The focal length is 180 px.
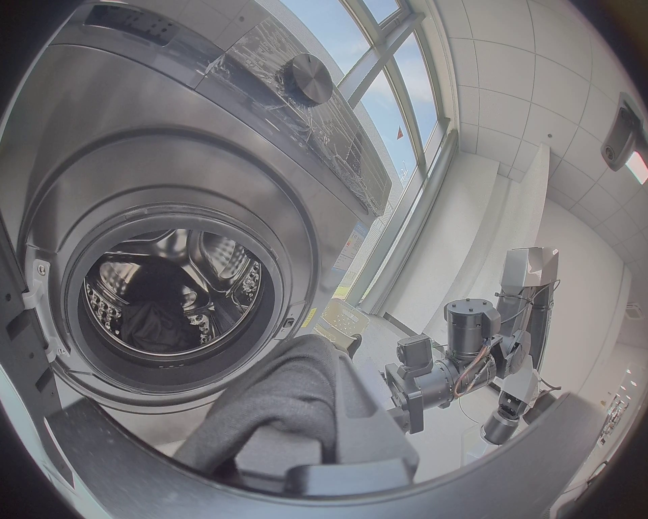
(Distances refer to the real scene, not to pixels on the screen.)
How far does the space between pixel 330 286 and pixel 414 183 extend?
6.444 ft

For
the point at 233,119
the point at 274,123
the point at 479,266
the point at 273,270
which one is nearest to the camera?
the point at 233,119

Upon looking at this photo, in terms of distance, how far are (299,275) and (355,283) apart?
1.787m

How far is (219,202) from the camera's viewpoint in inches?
6.19

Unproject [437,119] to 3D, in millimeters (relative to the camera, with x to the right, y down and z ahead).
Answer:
(1408, -1725, 1529)

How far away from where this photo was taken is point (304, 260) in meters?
0.285

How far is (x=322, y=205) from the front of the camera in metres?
0.243

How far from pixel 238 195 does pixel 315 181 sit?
98 millimetres

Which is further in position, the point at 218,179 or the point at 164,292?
the point at 164,292

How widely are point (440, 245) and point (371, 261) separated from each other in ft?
3.053

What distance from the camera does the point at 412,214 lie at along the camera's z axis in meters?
1.888

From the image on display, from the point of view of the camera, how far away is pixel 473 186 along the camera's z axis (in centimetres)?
172.4

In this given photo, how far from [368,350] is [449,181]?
2264mm

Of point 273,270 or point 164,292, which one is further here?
point 164,292

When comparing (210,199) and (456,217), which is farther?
(456,217)

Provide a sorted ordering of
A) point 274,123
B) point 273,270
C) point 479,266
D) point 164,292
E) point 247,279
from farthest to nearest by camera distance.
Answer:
point 479,266, point 247,279, point 164,292, point 273,270, point 274,123

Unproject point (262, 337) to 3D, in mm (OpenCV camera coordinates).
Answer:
(-113, 143, 298)

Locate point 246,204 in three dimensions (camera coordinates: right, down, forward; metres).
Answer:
(-0.085, -0.062, 0.179)

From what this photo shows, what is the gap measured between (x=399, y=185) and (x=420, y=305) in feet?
4.854

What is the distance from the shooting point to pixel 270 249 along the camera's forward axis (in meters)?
0.224

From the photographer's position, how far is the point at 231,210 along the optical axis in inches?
6.70

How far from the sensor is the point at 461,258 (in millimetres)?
1805

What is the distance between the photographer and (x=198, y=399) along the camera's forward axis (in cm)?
24.0
